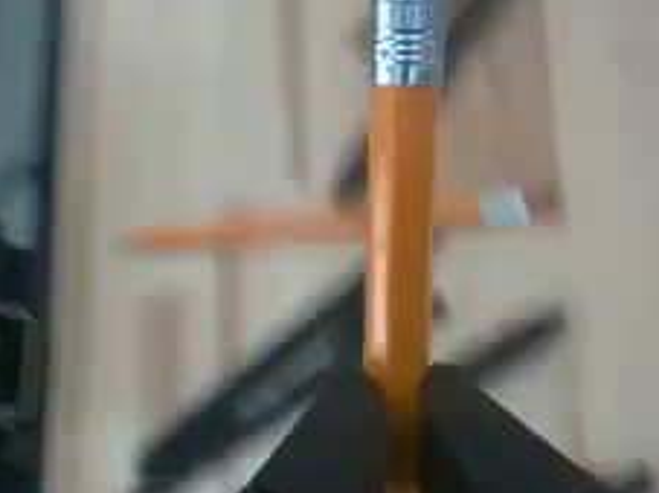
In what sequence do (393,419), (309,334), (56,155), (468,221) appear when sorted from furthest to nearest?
(56,155) > (309,334) > (468,221) > (393,419)

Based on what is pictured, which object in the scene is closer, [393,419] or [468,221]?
[393,419]

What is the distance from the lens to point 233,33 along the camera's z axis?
36.4cm

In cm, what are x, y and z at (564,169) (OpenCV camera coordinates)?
(6.6, -2.2, 26.6)

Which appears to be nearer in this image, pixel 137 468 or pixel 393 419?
pixel 393 419

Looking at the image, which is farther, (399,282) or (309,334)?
(309,334)

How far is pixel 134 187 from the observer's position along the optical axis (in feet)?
1.256

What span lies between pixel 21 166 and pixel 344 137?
0.188 metres

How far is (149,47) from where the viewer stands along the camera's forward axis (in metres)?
0.395

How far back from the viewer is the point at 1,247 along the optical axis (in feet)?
1.317

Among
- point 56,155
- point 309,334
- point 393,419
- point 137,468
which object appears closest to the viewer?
point 393,419

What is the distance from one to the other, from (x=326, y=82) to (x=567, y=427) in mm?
145

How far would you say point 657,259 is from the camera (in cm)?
24.6

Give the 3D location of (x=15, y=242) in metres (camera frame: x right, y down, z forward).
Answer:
(-0.138, -0.002, 0.410)

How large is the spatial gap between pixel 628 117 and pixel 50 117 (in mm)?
273

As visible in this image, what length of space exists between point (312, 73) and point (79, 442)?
173mm

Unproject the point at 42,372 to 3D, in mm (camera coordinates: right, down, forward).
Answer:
(-119, 52, 387)

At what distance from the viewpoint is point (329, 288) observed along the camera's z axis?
1.017ft

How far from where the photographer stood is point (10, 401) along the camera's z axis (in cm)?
37.5

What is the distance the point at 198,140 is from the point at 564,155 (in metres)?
0.152

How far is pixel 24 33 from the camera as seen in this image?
458 mm

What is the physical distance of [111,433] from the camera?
0.364 metres

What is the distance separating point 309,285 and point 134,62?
14.5 centimetres
